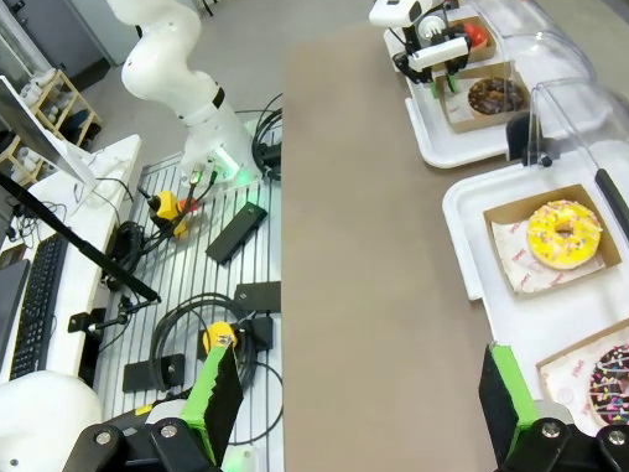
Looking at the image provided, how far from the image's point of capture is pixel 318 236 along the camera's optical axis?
0.68 meters

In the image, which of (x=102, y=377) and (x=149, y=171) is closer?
(x=102, y=377)

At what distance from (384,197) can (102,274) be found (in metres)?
0.72

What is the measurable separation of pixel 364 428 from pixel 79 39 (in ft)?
15.59

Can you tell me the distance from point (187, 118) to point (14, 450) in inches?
30.07

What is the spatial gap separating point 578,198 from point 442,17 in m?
0.32

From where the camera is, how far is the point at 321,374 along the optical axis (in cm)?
54.8

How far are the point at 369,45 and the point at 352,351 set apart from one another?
69.3 cm

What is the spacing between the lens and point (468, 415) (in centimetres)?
45.0

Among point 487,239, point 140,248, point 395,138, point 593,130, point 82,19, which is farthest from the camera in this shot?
point 82,19

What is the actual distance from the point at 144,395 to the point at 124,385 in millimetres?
62

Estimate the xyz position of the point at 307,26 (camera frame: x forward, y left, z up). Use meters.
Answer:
(2.970, 0.060, 1.490)

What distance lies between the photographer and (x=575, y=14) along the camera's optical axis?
6.842ft

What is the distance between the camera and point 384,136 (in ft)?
2.44

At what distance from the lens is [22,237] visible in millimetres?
1203

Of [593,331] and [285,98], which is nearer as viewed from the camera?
[593,331]

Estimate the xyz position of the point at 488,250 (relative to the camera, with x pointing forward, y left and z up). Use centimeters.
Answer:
(54.4, -22.1, -1.9)

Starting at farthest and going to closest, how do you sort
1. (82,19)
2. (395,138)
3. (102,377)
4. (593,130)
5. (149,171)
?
(82,19) > (149,171) > (102,377) > (395,138) > (593,130)

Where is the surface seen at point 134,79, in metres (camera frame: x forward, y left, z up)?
(0.784, 0.350, 0.298)

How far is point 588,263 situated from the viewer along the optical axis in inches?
18.36

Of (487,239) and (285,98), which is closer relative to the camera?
(487,239)

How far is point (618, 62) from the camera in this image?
1.76m

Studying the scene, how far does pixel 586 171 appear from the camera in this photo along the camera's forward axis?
1.799ft
